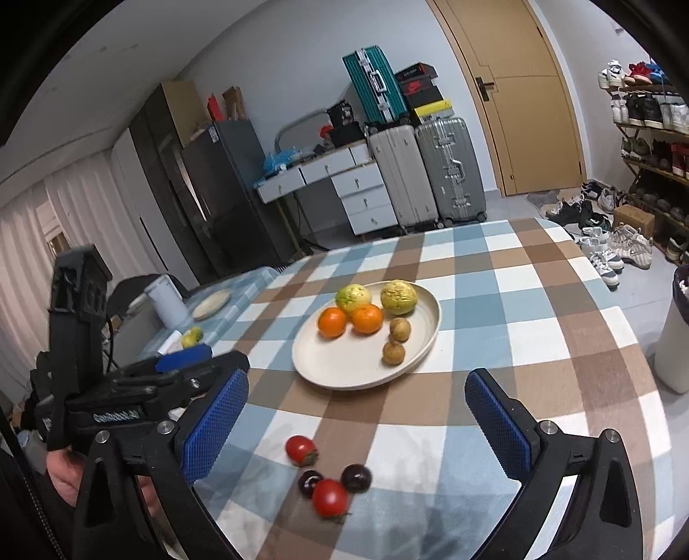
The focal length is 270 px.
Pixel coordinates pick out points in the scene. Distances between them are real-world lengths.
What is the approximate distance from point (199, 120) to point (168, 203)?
0.955 metres

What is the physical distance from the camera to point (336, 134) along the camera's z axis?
162.5cm

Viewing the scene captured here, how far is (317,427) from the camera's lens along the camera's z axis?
253 millimetres

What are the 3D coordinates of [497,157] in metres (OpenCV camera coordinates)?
(1.201, -1.204, 1.792)

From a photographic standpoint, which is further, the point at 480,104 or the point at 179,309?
the point at 480,104

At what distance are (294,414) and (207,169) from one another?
7.744ft

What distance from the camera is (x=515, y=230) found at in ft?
1.472

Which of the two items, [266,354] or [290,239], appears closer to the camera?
[266,354]

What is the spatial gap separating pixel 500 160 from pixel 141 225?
13.273 ft

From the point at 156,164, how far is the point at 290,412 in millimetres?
3115

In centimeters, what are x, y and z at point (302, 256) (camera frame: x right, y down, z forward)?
(-47.5, -36.8, 228.2)

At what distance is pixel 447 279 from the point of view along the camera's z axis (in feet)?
1.306

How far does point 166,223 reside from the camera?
2378 mm

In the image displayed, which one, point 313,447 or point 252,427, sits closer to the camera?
point 313,447

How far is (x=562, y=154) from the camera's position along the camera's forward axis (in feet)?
5.109

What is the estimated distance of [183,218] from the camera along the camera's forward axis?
2284 mm

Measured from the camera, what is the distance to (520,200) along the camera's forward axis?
1.810 meters
